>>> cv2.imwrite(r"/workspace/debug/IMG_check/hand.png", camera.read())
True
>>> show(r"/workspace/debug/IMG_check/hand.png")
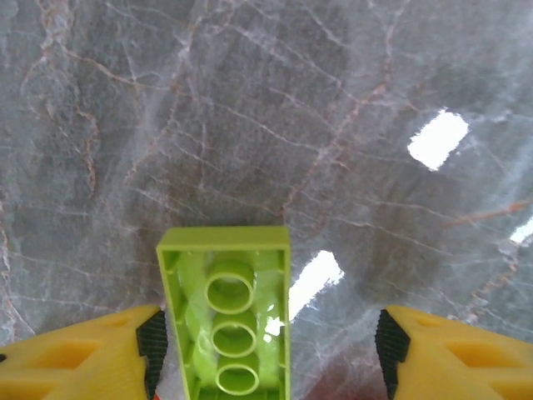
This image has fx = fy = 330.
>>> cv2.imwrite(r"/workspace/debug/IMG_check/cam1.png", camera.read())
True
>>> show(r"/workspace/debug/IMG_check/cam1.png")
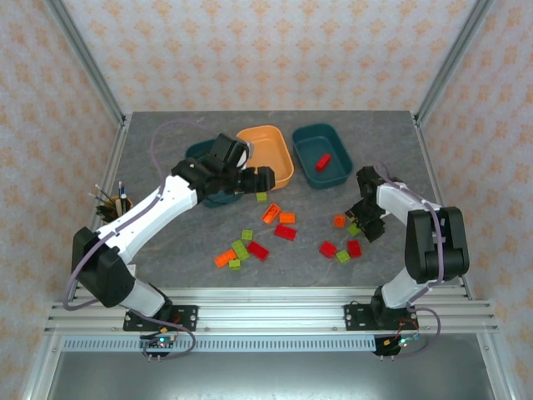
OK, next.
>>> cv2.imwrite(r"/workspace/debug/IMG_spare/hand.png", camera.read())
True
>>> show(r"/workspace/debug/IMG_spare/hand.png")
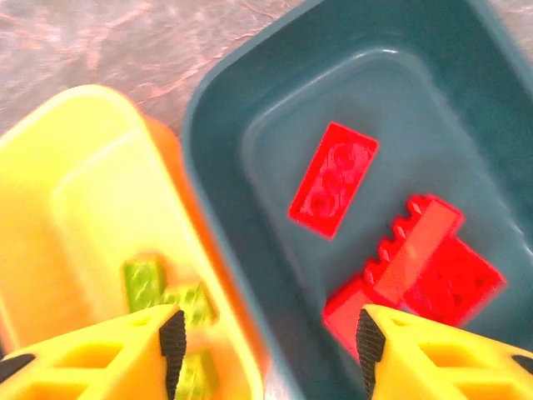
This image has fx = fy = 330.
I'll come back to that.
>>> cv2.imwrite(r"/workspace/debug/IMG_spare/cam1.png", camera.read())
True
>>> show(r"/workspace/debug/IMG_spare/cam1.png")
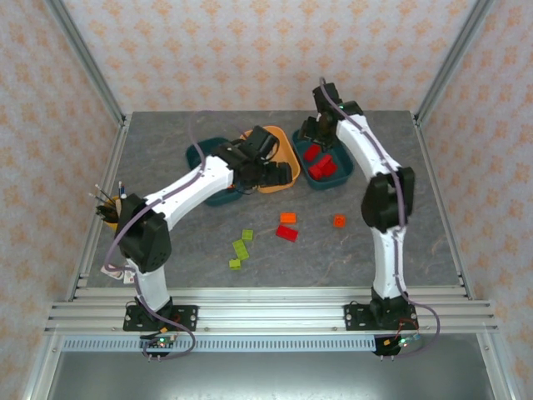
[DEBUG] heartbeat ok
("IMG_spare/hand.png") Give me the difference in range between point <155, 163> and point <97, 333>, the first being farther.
Point <155, 163> is farther by 4.7 inches.
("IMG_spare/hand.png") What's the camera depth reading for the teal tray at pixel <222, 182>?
It's 7.9 inches away.
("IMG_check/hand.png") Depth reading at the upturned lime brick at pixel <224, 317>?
The depth is 3.5 inches.
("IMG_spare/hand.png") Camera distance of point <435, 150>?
The depth is 8.0 inches.
